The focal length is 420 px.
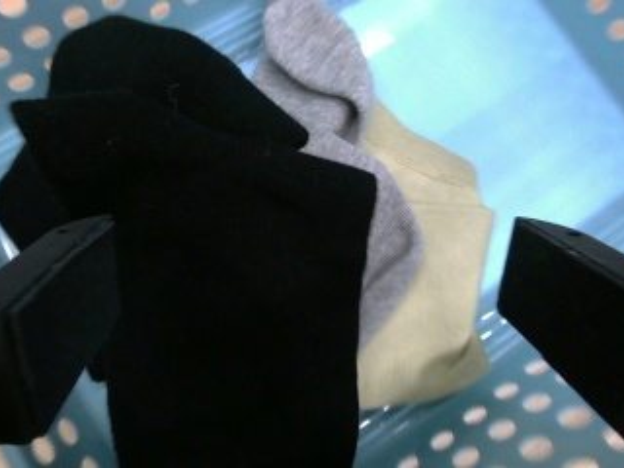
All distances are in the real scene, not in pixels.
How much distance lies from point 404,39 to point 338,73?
56mm

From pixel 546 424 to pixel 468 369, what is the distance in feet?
0.09

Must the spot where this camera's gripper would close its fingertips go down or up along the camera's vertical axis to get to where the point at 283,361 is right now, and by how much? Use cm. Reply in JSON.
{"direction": "down", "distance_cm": 3.7}

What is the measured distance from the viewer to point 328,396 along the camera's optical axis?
13.0 cm

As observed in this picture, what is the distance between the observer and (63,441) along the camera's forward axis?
0.13 m

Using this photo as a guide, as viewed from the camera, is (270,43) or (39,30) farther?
(270,43)

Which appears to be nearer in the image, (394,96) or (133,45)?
(133,45)

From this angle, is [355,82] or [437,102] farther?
[437,102]

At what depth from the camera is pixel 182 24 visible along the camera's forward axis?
6.91 inches

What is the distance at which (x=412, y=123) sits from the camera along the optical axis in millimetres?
194

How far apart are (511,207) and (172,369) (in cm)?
15.7

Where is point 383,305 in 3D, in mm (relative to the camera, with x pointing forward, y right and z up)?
(152, 25, -25)

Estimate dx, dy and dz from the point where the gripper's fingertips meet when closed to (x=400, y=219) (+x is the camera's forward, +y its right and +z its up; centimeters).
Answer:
(4.2, 3.0, 0.7)

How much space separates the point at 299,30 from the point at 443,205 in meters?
0.09

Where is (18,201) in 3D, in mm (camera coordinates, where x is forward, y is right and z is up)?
(149, -109, 12)

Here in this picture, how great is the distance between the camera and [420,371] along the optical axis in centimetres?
15.9

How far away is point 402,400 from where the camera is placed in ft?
0.51

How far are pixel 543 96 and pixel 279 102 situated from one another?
0.413ft

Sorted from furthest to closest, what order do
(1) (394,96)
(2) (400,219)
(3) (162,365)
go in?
1. (1) (394,96)
2. (2) (400,219)
3. (3) (162,365)

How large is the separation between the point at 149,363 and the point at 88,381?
52mm

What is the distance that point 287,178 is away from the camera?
12.3cm

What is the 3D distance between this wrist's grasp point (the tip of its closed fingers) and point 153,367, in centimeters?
6.5

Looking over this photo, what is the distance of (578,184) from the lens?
0.20m

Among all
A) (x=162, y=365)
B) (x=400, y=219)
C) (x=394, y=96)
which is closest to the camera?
(x=162, y=365)

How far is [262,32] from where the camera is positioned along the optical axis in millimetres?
189

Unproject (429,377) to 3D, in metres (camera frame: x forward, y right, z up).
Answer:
(0.158, 0.043, -0.053)

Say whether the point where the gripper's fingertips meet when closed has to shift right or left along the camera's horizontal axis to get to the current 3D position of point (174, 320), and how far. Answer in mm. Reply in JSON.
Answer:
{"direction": "left", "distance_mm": 42}
